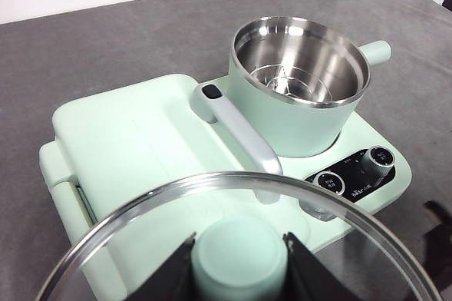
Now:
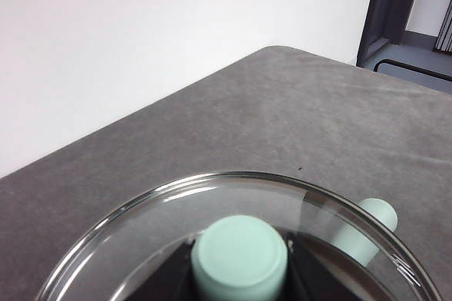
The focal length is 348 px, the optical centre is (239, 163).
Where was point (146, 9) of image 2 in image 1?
out of view
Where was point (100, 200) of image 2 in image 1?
[216, 25]
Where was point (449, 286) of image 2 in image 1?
[413, 127]
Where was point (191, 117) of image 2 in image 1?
out of view
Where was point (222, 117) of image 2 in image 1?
[306, 1]
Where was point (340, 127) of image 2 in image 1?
[391, 32]
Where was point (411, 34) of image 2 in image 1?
out of view
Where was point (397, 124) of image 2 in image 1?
[435, 42]
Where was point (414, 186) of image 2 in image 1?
[423, 79]
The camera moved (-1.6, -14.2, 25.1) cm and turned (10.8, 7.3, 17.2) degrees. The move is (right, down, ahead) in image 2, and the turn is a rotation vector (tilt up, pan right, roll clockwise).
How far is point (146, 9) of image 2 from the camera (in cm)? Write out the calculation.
In image 1: out of view, so can't triangulate
Estimated depth ≈ 52.5 cm
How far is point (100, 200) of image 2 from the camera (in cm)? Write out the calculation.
In image 1: (216, 25)
Lens distortion: small
Corrected for the turn = (216, 25) rotated by (-10.8, -7.3, -17.2) degrees = (144, 112)
Parallax in y = 112 - 200 = -88 px
Pixels from centre = 112 - 163 = -51 px
Depth = (focal length × move down - pixels from centre × move ahead) / parallax = (348 × (-14.2) - (-51) × 25.1) / (-88) = (-4941.6 - (-1280.1)) / (-88) = -3661.5 / (-88) = 41.6 cm
